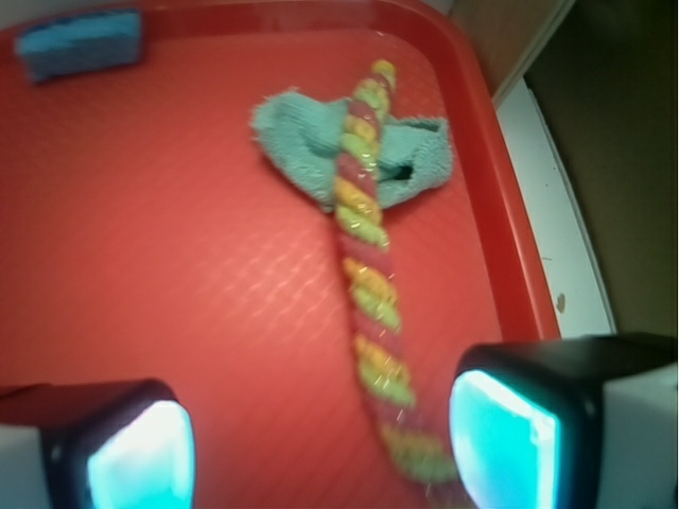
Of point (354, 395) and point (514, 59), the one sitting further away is point (514, 59).
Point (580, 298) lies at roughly 169 mm from the camera.
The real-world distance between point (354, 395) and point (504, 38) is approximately 189 mm.
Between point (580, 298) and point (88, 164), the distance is 256 mm.
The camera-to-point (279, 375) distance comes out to 145 mm.
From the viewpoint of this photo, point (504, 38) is 169 mm away.
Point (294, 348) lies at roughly 148 mm from the camera.
